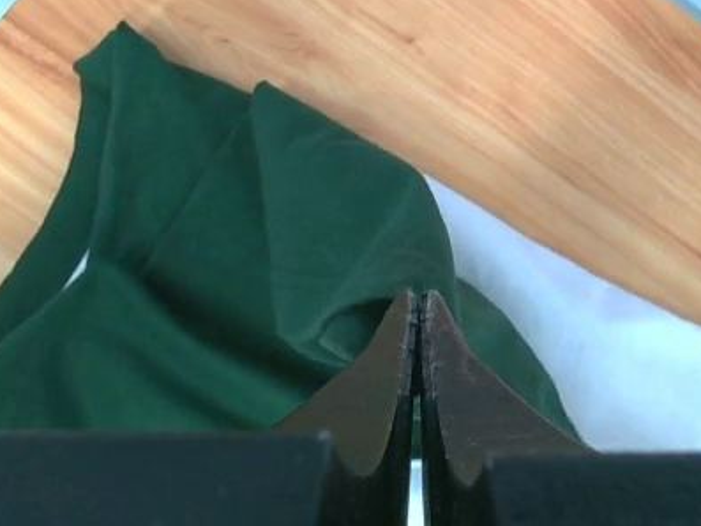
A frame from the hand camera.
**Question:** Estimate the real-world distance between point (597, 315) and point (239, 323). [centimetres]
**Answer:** approx. 16.2 cm

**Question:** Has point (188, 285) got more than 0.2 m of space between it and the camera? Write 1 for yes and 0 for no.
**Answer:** 1

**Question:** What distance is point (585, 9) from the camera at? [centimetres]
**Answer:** approx. 31.5 cm

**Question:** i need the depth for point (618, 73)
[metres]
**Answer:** approx. 0.314 m

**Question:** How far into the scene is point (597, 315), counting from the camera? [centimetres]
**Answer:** approx. 31.1 cm

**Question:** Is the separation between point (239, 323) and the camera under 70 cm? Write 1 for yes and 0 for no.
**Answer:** 1

